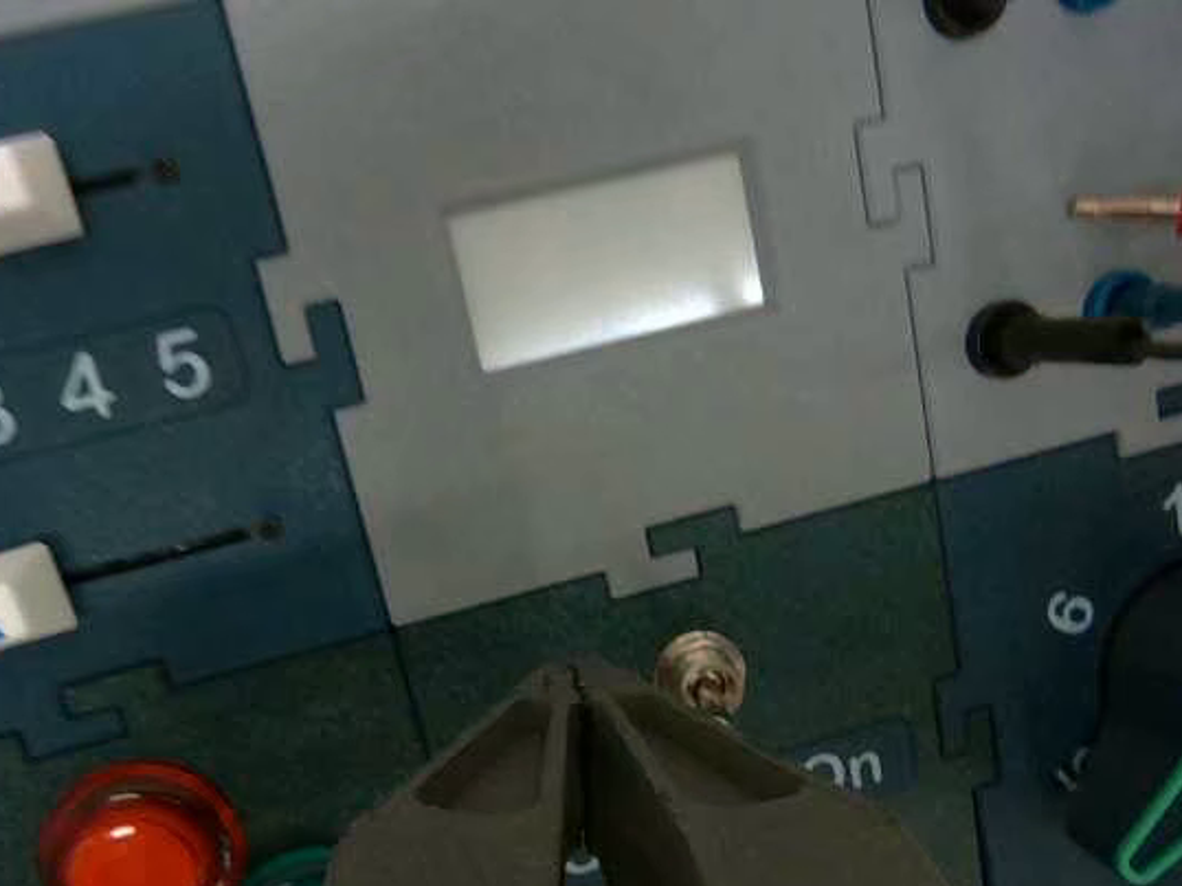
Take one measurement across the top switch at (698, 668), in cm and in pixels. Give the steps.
Real size: about 1.7 cm
Edges: (662, 651), (746, 690)
Size in pixels = sqrt((746 - 662)^2 + (690 - 651)^2) = 93 px
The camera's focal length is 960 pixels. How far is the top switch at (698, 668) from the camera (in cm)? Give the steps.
Depth = focal length * real size / size in pixels = 960 * 1.7 / 93 = 17.5 cm
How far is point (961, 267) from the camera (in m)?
0.164
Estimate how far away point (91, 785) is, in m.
0.156
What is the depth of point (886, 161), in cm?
15.8
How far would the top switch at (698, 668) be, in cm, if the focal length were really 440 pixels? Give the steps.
Depth = focal length * real size / size in pixels = 440 * 1.7 / 93 = 8.0 cm
